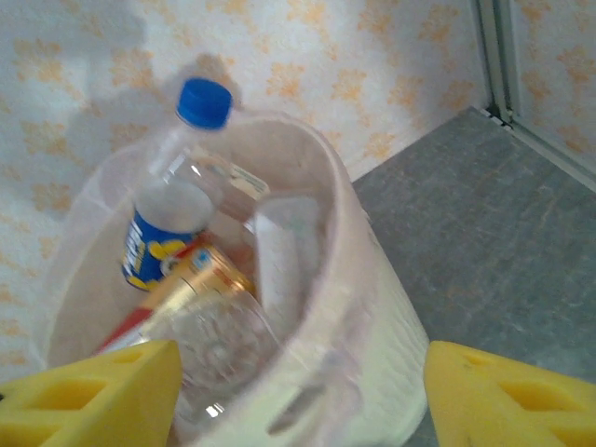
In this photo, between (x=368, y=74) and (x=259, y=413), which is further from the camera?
(x=368, y=74)

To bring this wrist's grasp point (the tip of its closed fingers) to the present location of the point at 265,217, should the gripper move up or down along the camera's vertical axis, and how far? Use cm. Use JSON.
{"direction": "up", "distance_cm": 3.7}

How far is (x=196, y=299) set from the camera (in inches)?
9.92

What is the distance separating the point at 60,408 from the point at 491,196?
1.722 feet

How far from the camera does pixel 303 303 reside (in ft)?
0.834

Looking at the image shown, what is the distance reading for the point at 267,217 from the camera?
9.90 inches

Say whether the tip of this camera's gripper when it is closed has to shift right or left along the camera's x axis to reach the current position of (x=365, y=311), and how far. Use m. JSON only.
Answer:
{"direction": "right", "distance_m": 0.035}

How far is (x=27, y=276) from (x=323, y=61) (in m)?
0.563

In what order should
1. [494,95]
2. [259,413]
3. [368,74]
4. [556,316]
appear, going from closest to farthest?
[259,413], [556,316], [368,74], [494,95]

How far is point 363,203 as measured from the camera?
598 mm

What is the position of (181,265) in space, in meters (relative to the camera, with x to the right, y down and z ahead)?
(-0.087, 0.033, 0.263)

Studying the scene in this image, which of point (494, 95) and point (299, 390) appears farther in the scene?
point (494, 95)

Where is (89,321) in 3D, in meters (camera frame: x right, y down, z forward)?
(-0.176, 0.084, 0.300)

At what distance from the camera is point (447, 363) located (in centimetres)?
8.0

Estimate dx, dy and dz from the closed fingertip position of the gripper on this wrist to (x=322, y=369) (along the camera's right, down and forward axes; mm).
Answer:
(10, 42, 94)

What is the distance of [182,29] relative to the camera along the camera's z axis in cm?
41.3

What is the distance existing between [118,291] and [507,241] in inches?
17.29

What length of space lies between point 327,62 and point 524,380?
1.582 feet

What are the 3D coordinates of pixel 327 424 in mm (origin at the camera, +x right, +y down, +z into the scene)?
(16, 128, 227)

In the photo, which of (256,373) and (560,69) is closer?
(256,373)

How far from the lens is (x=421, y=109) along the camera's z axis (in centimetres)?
57.8

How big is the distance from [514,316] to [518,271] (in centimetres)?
5.5

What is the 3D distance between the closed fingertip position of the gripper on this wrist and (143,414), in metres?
0.038

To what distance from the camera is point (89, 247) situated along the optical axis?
0.324 metres

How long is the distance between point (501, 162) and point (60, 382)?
56.4 cm

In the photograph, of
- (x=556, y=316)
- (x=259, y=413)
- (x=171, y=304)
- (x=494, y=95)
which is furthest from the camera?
(x=494, y=95)

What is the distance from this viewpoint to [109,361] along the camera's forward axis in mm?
76
